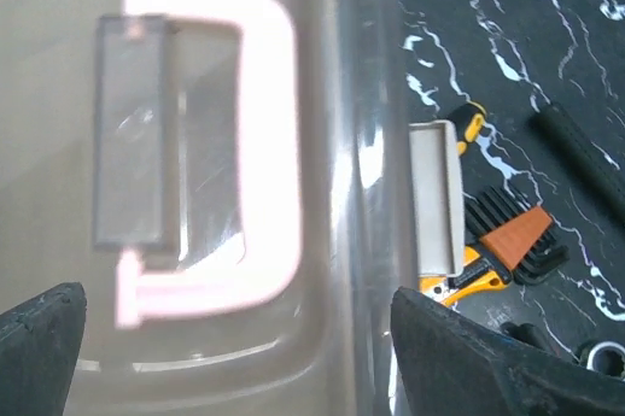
What's the sideways correction so the jaws line up with the handle at [567, 139]?
1: left: 24.3 cm
2: right: 24.3 cm
Answer:
2
Please tell me the depth of the handle at [567, 139] as seen from the camera.
1: 38.4 cm
2: 76.4 cm
3: 54.1 cm
Answer:
1
